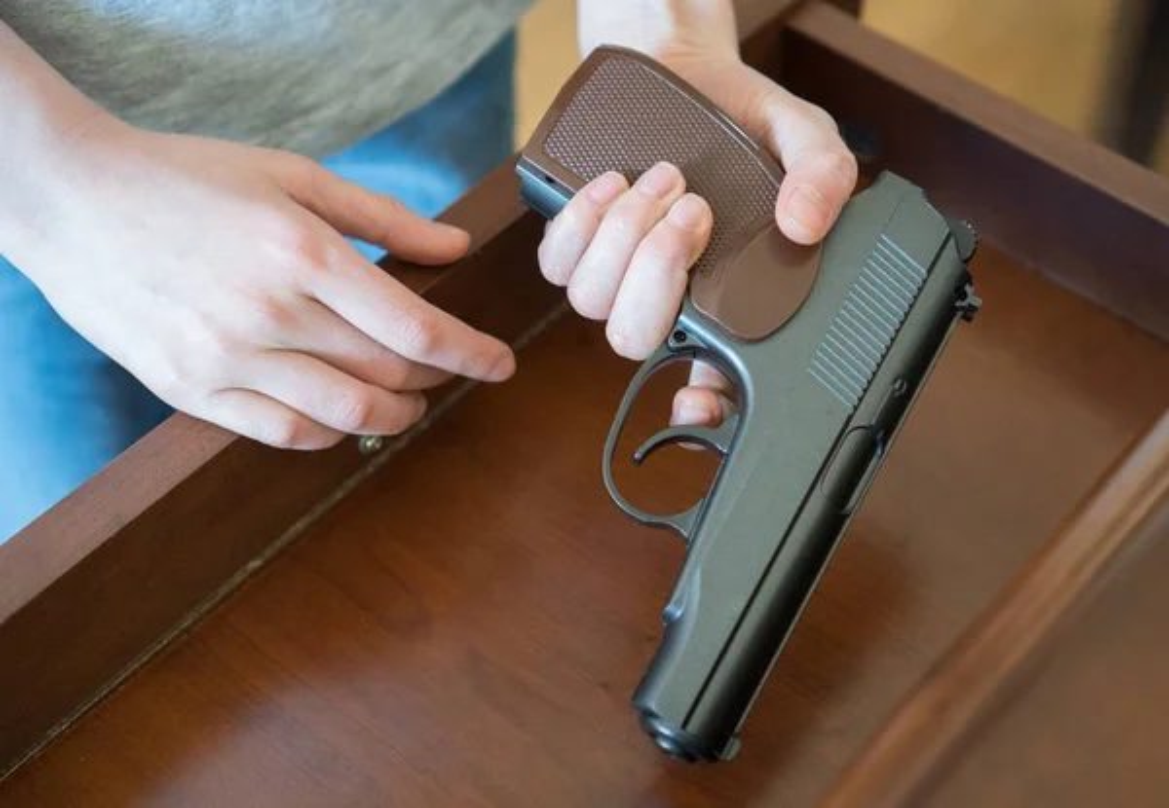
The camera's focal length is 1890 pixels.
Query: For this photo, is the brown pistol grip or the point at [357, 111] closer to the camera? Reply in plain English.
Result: Should be the brown pistol grip.
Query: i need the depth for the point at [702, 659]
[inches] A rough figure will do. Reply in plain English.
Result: I'd say 18 in.
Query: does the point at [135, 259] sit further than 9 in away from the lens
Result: yep
